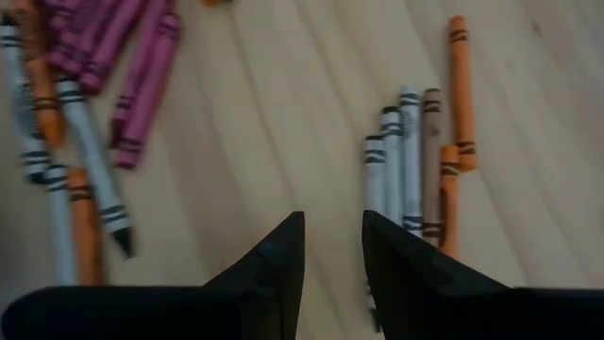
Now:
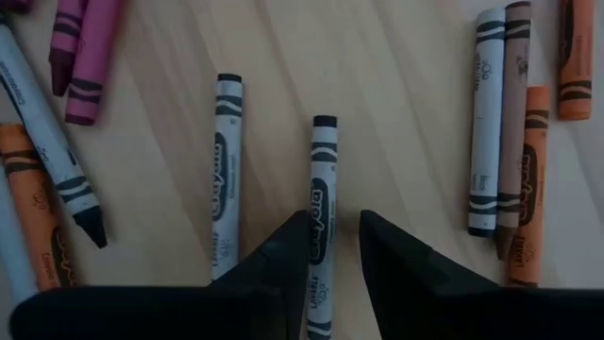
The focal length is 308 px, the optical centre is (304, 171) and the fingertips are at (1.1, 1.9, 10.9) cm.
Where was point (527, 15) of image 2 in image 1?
[436, 97]
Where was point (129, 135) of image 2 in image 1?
[157, 177]
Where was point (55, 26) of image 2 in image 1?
[116, 104]
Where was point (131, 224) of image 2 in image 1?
[152, 242]
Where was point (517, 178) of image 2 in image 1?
[434, 212]
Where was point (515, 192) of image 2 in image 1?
[433, 221]
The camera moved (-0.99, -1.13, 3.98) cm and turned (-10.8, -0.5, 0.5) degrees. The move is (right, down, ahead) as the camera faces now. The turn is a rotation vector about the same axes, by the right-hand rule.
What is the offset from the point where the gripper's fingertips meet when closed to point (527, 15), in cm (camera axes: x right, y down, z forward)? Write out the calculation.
Match in image 1: (436, 97)
Lens distortion: small
Without the rotation = (436, 97) rotated by (10.8, 0.5, -0.5) degrees = (447, 30)
Shift in x = 447 - 527 = -80 px
Pixels from centre = 447 - 304 = 143 px
Depth = (focal length * move right - pixels from centre * move ahead) / shift = (308 * (-0.99) - 143 * 3.98) / (-80) = (-304.92 - 569.14) / (-80) = -874.06 / (-80) = 10.9 cm
Right of the camera = (x - centre x) * depth / focal length = (527 - 304) * 10.9 / 308 = 7.9 cm
Down from the camera = (y - centre y) * depth / focal length = (15 - 171) * 10.9 / 308 = -5.5 cm
Offset = (right, down, depth) - fingertips = (7.9, -5.5, 10.9) - (1.1, 1.9, 10.9) = (6.8, -7.4, 0.0) cm
Between the fingers? no
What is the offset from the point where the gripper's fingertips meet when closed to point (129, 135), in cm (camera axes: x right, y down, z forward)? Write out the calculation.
Match in image 1: (157, 177)
Lens distortion: small
Without the rotation = (157, 177) rotated by (10.8, 0.5, -0.5) degrees = (158, 120)
Shift in x = 158 - 129 = 29 px
Pixels from centre = 158 - 304 = -146 px
Depth = (focal length * move right - pixels from centre * move ahead) / shift = (308 * (-0.99) - (-146) * 3.98) / 29 = (-304.92 - (-581.08)) / 29 = 276.16 / 29 = 9.5 cm
Right of the camera = (x - centre x) * depth / focal length = (129 - 304) * 9.5 / 308 = -5.4 cm
Down from the camera = (y - centre y) * depth / focal length = (135 - 171) * 9.5 / 308 = -1.1 cm
Offset = (right, down, depth) - fingertips = (-5.4, -1.1, 9.5) - (1.1, 1.9, 10.9) = (-6.5, -3.0, -1.4) cm
Between the fingers? no
